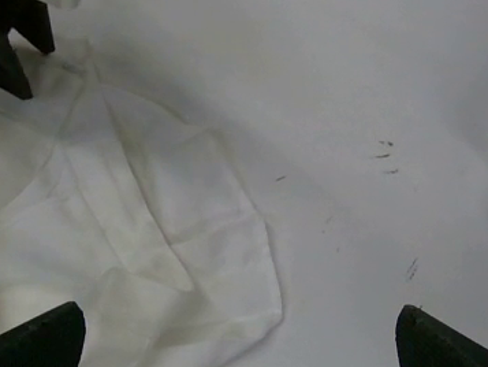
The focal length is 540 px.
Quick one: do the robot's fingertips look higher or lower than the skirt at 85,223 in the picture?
lower
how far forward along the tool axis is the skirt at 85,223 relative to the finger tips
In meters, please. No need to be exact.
approximately 0.17 m
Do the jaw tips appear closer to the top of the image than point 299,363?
yes
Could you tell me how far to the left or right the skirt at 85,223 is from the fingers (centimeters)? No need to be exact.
12 cm to the left
